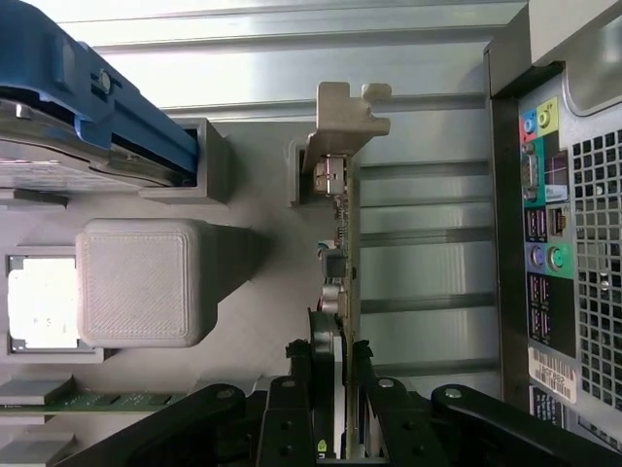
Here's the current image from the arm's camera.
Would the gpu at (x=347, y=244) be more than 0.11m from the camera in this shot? yes
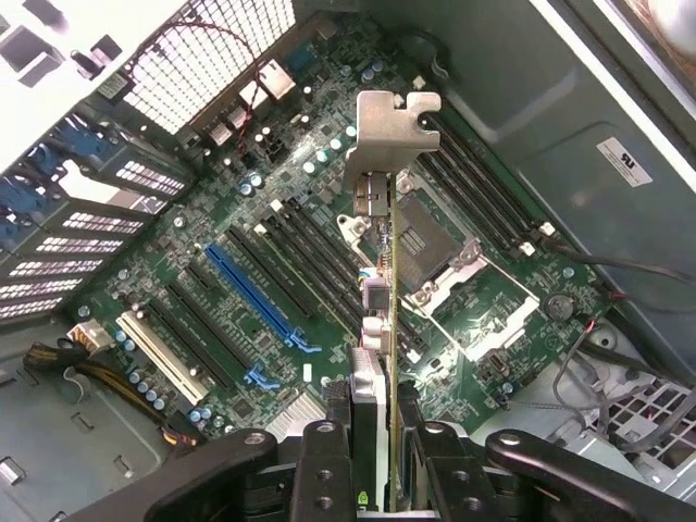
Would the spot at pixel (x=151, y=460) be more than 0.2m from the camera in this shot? yes
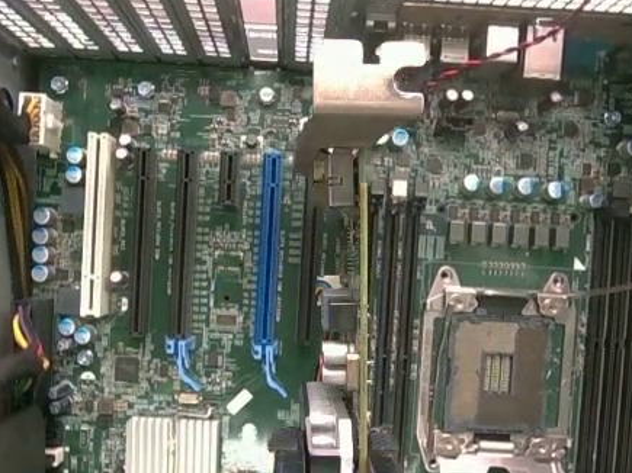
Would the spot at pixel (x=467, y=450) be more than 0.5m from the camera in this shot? no
